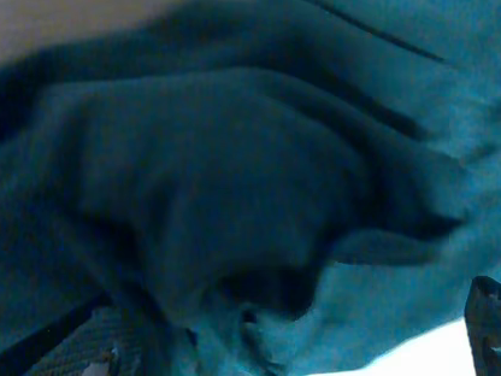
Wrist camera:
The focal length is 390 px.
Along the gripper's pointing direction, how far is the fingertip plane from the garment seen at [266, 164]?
about 4.9 cm
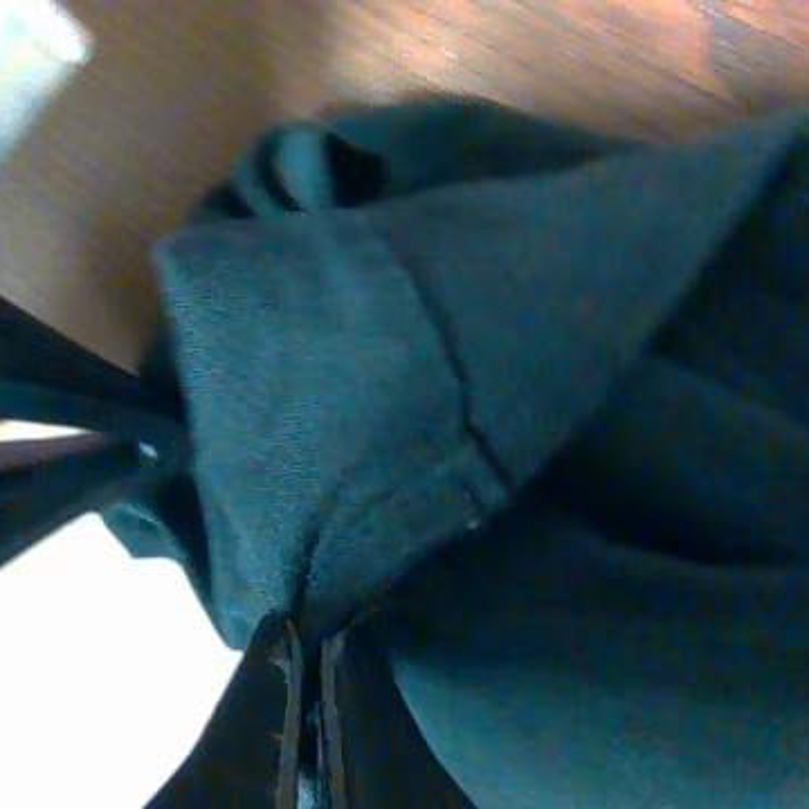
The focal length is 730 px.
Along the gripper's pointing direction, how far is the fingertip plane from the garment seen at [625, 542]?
about 4.1 cm
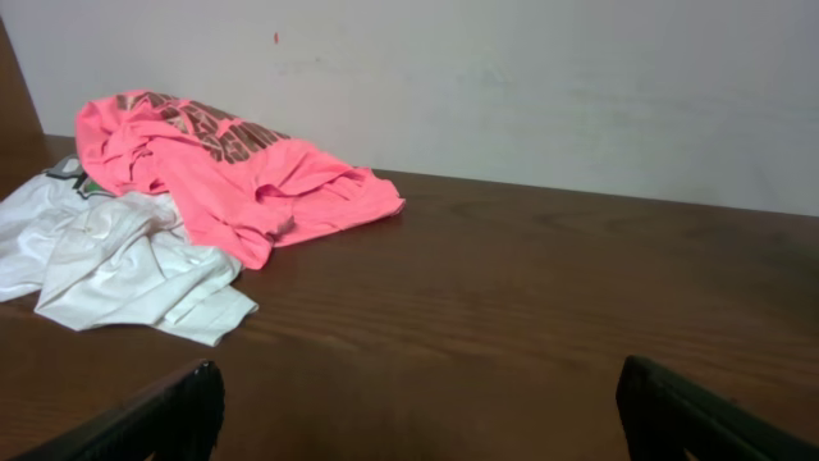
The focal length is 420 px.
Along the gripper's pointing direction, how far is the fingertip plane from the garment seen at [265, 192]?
about 36.8 cm
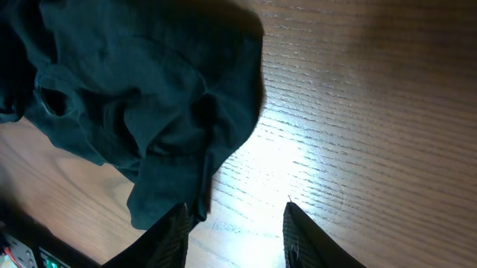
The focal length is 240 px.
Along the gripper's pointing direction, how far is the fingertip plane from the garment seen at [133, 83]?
about 10.7 cm
